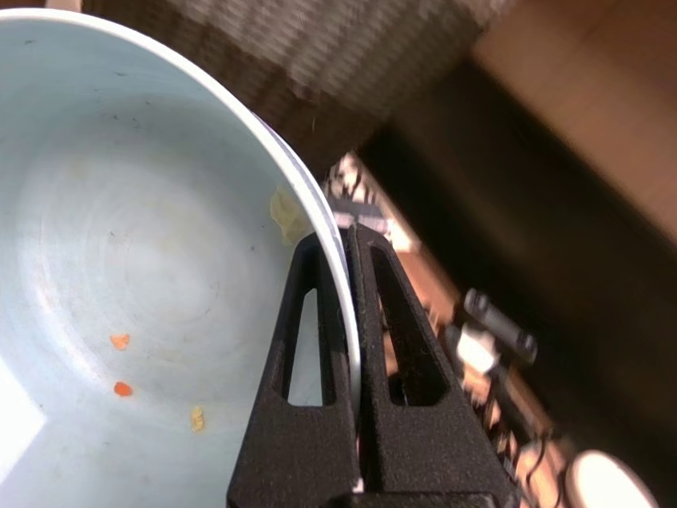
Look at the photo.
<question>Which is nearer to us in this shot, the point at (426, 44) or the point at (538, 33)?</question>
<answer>The point at (426, 44)</answer>
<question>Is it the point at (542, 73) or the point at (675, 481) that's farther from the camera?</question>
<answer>The point at (542, 73)</answer>
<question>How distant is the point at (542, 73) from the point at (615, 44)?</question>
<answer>9 cm</answer>
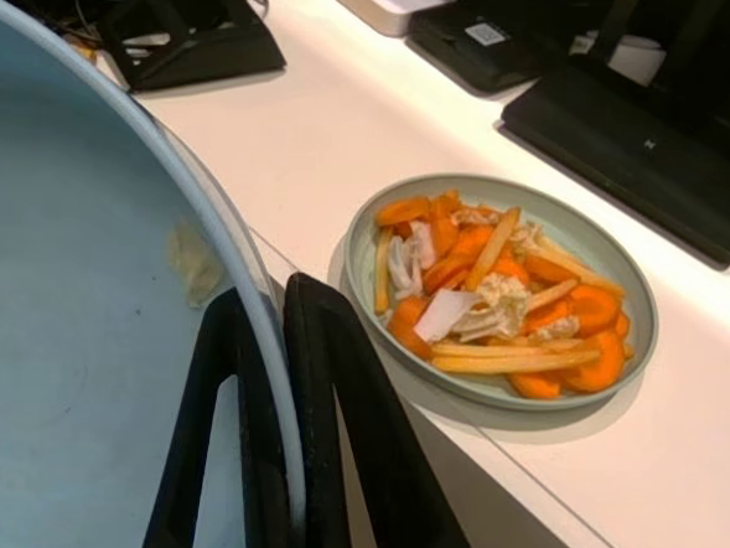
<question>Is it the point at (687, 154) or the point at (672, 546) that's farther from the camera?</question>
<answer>The point at (687, 154)</answer>
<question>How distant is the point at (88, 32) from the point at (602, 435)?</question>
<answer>51 cm</answer>
